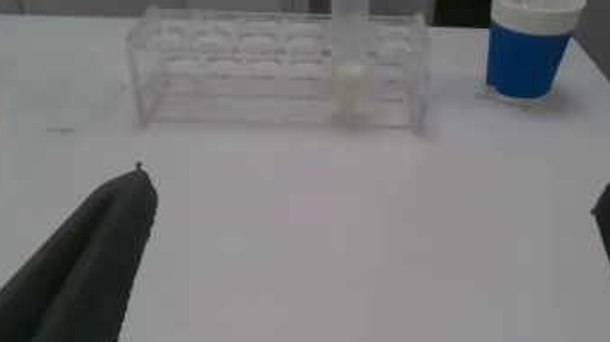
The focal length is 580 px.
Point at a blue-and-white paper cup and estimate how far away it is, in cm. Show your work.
Pixel: (532, 31)
Endpoints: (488, 40), (567, 47)
Size in pixels = sqrt((567 - 488)^2 + (47 - 40)^2) = 79 px
Actual size ≈ 6.5 cm
Depth = focal length * actual size / size in pixels = 580 * 6.5 / 79 = 47.7 cm
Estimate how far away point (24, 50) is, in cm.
59.4
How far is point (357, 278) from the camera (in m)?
0.353
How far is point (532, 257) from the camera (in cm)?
37.0
